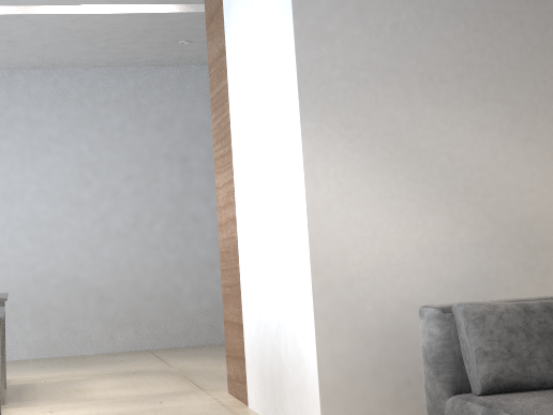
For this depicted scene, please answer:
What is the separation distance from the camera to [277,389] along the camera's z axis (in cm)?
459

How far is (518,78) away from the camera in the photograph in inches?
168

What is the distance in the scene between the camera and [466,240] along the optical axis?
4.16 metres

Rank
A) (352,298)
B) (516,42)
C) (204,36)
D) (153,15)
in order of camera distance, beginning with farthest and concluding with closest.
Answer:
(204,36) → (153,15) → (516,42) → (352,298)

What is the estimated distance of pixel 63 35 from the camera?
22.8 ft

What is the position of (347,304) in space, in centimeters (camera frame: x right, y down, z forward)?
(29, 40, 400)

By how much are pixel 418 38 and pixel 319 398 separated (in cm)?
159

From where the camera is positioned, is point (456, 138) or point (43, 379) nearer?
point (456, 138)

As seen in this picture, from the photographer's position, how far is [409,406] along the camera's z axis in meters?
4.05

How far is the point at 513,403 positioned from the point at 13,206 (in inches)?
231

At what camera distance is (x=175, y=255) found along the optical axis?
839 cm

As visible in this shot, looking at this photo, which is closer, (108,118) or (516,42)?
(516,42)

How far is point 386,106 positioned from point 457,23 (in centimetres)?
51

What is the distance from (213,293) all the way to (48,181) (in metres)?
1.76

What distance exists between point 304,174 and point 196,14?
9.76 feet

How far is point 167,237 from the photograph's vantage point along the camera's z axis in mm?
8379

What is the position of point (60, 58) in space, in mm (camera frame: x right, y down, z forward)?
(-1806, -1245, 7766)

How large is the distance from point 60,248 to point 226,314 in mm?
2965

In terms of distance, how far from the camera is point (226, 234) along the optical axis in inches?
217

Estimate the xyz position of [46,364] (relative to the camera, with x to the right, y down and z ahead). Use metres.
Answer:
(-1.85, 1.26, 7.62)

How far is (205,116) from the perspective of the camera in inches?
336

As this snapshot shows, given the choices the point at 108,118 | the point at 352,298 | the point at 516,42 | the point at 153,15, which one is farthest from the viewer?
the point at 108,118

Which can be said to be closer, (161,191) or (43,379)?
(43,379)
